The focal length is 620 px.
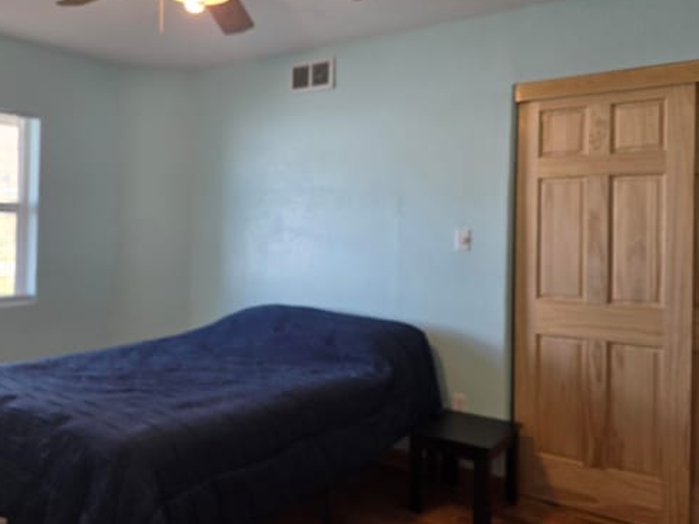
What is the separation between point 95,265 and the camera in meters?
4.15

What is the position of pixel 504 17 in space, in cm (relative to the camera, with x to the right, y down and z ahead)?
(80, -126, 319)

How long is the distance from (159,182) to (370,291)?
1.80 meters

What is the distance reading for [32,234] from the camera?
3817mm

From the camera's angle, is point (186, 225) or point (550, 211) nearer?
point (550, 211)

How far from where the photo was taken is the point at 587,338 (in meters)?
3.07

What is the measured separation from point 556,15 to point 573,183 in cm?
84

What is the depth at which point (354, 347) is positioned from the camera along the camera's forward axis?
3.19 metres

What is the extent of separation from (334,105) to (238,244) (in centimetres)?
115

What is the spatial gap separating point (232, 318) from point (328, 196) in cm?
94

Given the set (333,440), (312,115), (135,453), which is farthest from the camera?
(312,115)

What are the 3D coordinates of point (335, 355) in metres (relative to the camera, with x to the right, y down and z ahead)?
(-0.07, 0.48, 3.22)

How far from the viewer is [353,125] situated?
365cm

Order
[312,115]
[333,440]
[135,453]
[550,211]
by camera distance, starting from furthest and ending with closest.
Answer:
[312,115] → [550,211] → [333,440] → [135,453]

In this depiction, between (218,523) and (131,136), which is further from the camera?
(131,136)

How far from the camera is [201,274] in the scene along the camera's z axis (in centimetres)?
438

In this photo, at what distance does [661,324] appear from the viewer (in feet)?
9.50

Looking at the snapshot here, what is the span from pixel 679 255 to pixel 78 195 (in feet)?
11.4

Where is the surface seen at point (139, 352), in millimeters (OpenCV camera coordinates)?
(-1064, 460, 3119)

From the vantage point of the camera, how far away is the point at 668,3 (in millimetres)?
2802

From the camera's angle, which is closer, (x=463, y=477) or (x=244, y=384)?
(x=244, y=384)

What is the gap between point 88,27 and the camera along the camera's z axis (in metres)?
3.37

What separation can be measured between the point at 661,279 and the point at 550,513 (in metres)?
1.20
